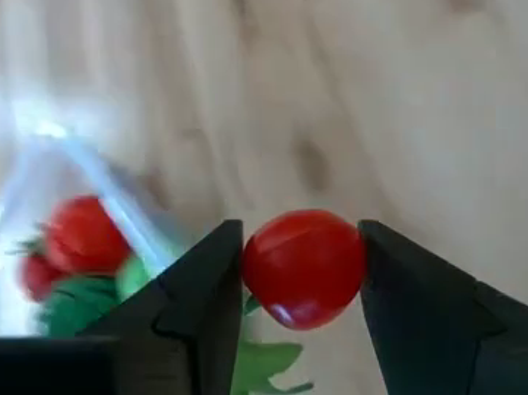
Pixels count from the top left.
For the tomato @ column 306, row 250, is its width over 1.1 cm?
yes
